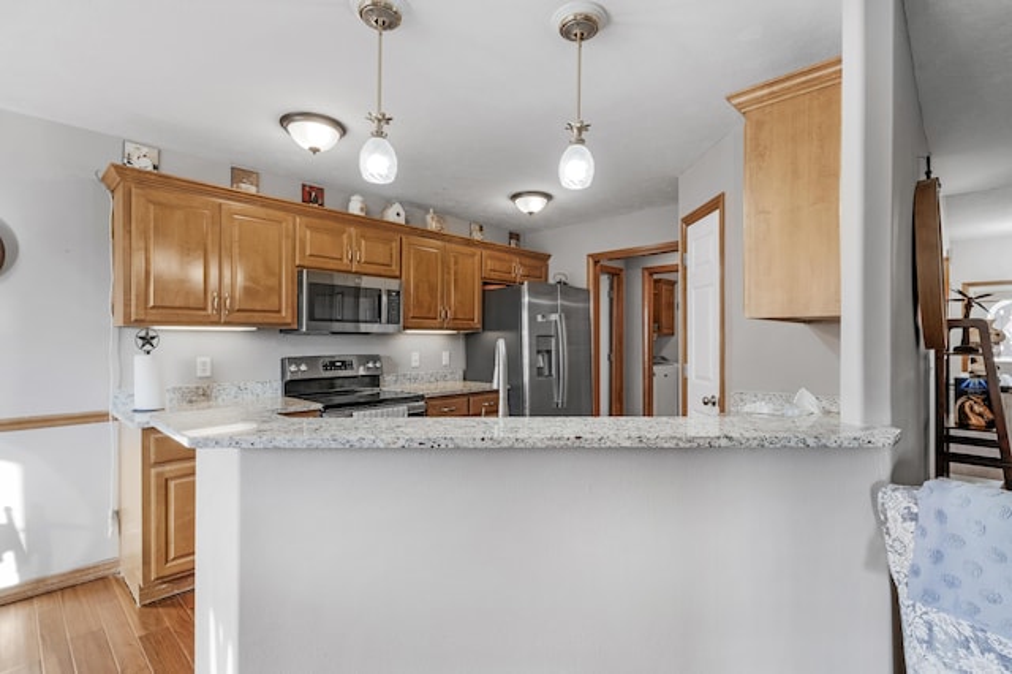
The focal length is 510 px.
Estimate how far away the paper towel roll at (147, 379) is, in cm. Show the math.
Opposite edges: (146, 353), (148, 411)
Physical span ≈ 30.1 cm
Span in the image = √((148 − 146)² + (411 − 353)²) = 58 px
Depth = focal length × physical span / span in the image = 510 × 30.1 / 58 = 264.7 cm
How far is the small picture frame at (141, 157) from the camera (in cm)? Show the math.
Opposite edges: (122, 152), (160, 161)
Physical span ≈ 22.1 cm
Span in the image = √((160 − 122)² + (161 − 152)²) = 39 px
Depth = focal length × physical span / span in the image = 510 × 22.1 / 39 = 289.0 cm
